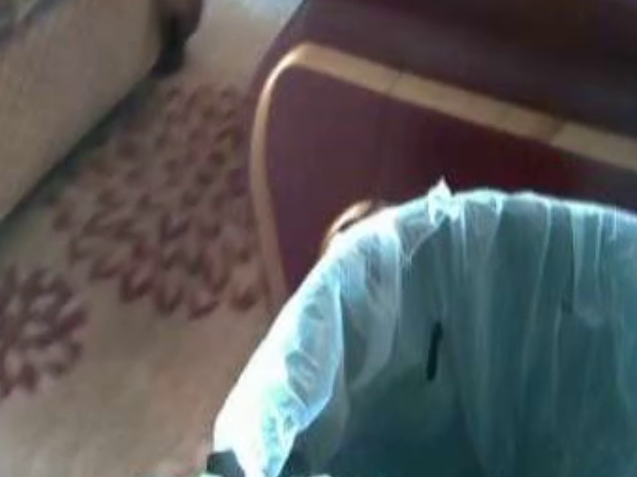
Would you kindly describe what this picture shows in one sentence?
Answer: A bin with a translucent plastic liner stands beside dark red furniture with golden trim, on a beige carpet with a dark red design.
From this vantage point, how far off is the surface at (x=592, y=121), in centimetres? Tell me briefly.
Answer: I'd estimate 52.6 cm.
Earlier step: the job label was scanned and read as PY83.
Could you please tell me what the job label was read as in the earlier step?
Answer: The job label was read as PY83.
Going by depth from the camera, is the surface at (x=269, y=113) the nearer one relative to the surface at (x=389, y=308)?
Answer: no
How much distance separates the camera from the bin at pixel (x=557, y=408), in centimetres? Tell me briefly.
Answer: It's roughly 30.4 cm from the lens.
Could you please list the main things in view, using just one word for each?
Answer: Bin, liner, carpet, furniture
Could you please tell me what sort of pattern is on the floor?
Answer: Dark red, flower-like clusters
